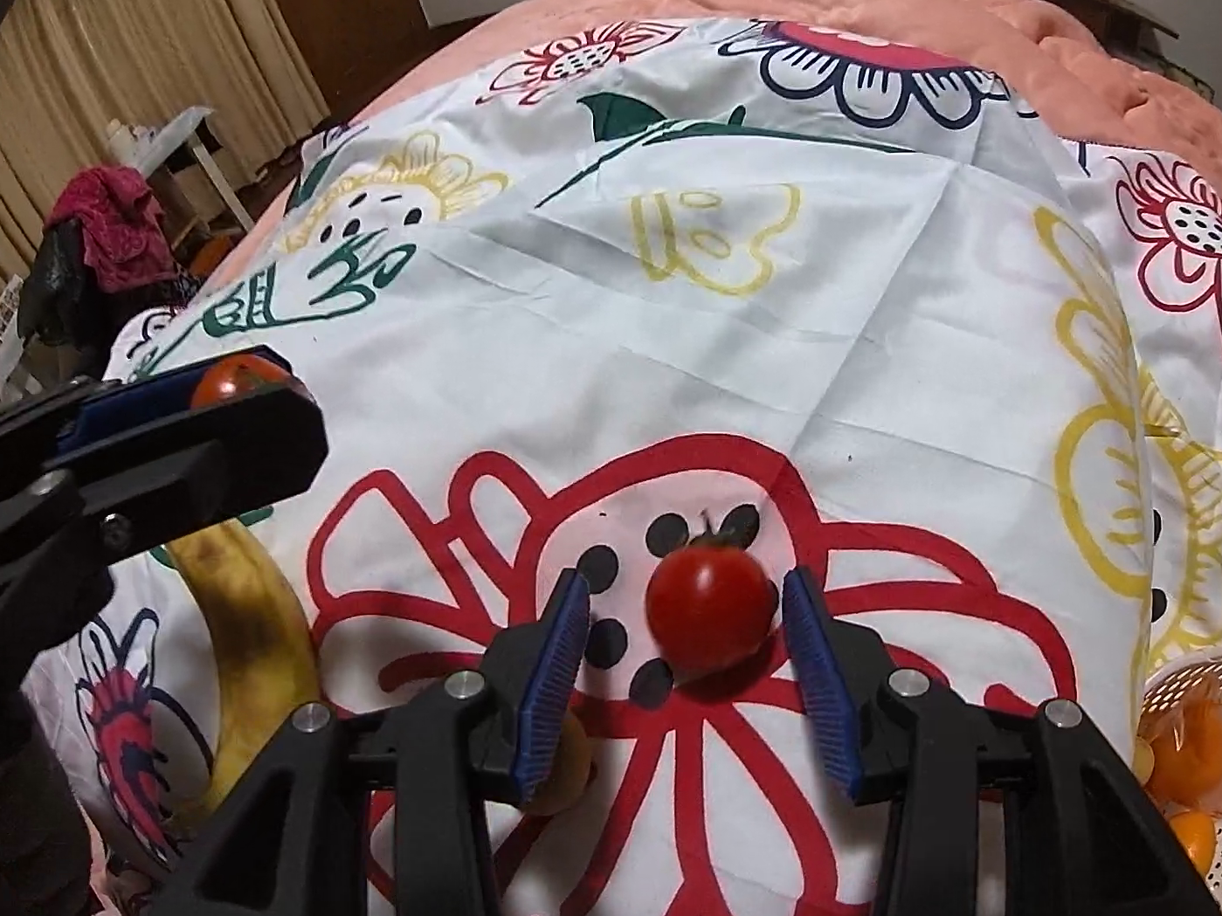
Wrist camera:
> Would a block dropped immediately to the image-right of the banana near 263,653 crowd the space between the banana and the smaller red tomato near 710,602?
yes
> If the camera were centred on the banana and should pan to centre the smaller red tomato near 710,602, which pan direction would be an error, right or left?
left
